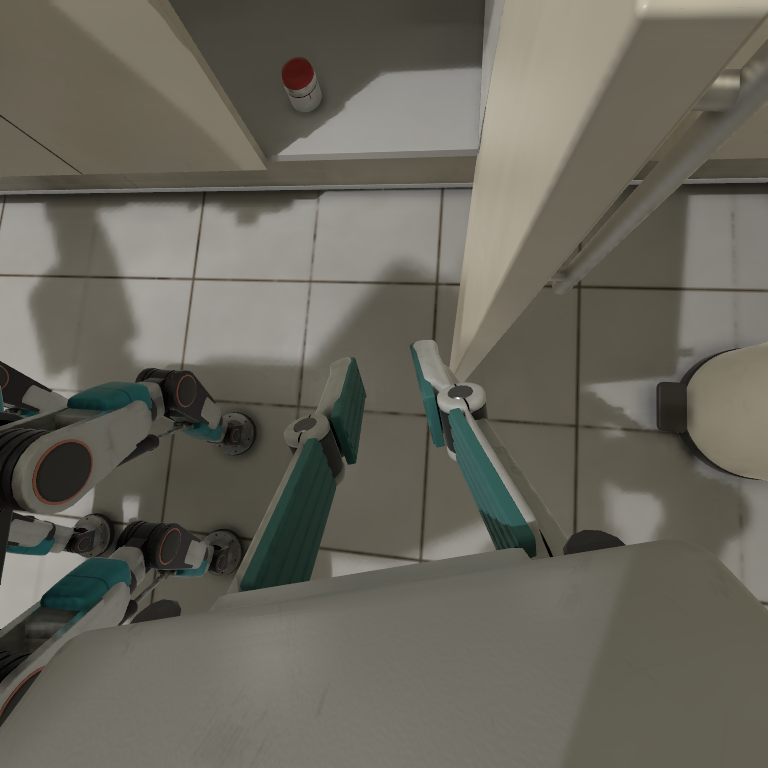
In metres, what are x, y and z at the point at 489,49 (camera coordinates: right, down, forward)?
(0.164, -0.519, 0.550)

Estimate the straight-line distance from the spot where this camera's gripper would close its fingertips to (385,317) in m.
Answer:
0.653

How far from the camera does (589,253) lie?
0.629 feet

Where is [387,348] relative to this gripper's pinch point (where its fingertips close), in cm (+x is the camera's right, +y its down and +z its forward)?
(0.6, -8.1, 62.7)

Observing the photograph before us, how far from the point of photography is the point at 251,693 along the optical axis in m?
0.042

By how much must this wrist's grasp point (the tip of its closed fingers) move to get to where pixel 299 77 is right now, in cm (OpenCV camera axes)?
(-15.4, -55.3, 46.7)

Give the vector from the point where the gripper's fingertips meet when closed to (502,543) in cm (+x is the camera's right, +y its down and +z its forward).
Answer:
(2.7, 3.8, -8.7)

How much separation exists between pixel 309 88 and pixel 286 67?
5.0cm

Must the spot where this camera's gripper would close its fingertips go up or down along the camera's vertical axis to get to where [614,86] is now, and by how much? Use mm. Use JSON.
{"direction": "up", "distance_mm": 52}

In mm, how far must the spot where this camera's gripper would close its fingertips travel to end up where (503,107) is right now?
216

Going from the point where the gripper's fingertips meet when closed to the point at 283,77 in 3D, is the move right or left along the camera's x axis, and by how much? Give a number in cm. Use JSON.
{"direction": "left", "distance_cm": 18.5}

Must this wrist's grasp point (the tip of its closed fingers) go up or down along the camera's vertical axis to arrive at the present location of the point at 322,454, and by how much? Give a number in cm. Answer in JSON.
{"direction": "down", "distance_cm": 2.4}

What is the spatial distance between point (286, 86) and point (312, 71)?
0.177ft

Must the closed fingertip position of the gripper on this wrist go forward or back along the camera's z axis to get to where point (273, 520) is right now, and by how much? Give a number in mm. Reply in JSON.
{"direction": "back", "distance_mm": 80}

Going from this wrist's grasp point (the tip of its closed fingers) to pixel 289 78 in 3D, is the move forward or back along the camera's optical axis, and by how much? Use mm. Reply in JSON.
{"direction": "forward", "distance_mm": 469}

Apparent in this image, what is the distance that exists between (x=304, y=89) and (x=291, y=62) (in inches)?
1.91

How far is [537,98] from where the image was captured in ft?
0.390

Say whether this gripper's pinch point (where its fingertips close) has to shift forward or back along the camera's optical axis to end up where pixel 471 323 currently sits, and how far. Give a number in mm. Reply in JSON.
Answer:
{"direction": "forward", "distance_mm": 97}

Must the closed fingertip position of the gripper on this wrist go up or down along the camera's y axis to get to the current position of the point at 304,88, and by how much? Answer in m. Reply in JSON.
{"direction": "up", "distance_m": 0.542}

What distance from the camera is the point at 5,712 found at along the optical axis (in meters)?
0.316
